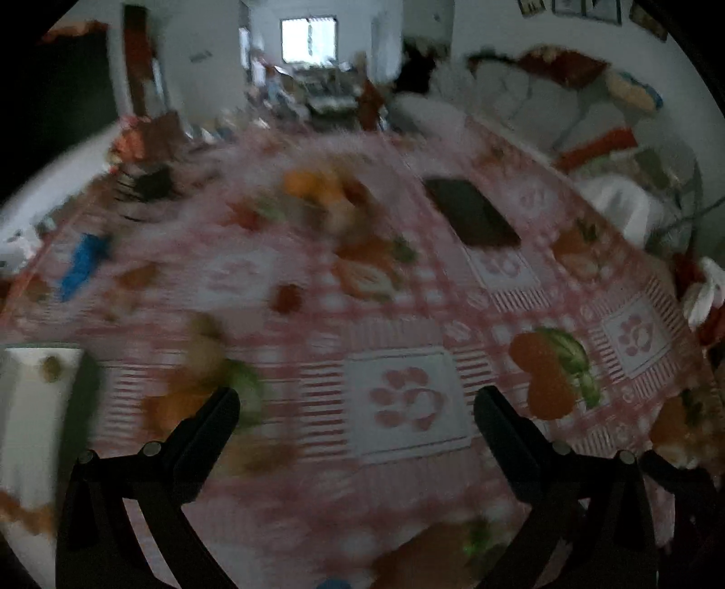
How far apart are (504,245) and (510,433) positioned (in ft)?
0.811

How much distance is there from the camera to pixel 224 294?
0.709 feet

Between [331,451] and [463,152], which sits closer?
[331,451]

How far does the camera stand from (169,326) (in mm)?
192

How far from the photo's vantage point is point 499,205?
0.332 m

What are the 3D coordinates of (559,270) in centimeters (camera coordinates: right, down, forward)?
(22.5, -4.3, 24.6)

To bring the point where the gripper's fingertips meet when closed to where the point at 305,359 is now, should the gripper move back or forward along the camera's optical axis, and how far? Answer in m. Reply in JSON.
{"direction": "forward", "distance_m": 0.049}

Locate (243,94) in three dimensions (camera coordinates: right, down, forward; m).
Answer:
(-1.694, -3.240, 3.011)

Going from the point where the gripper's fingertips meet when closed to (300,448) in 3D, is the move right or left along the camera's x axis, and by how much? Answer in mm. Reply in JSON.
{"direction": "left", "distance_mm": 31}

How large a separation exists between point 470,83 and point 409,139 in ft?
6.790

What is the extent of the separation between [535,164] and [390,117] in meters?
2.295

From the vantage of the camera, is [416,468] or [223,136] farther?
[223,136]

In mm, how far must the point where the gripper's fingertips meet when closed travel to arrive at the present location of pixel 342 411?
37

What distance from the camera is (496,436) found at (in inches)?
3.25

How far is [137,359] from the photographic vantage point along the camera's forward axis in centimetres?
17.0

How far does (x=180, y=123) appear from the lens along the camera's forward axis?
6.232ft

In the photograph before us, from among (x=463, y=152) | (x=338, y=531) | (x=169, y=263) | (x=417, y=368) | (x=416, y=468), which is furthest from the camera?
(x=463, y=152)

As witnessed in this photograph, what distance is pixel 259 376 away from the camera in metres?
0.170

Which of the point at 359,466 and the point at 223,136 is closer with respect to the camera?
the point at 359,466

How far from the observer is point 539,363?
17.6cm

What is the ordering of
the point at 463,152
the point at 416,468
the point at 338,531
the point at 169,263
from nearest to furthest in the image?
the point at 338,531 → the point at 416,468 → the point at 169,263 → the point at 463,152

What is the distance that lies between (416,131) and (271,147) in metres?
1.589

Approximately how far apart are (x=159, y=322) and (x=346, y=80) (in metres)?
5.785

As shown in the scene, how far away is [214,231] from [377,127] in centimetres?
247.2

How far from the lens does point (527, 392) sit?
0.162m

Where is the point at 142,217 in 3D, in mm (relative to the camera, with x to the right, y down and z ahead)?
(-326, -141, 317)

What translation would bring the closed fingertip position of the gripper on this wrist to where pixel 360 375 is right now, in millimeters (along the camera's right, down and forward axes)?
(3, 7, 42)
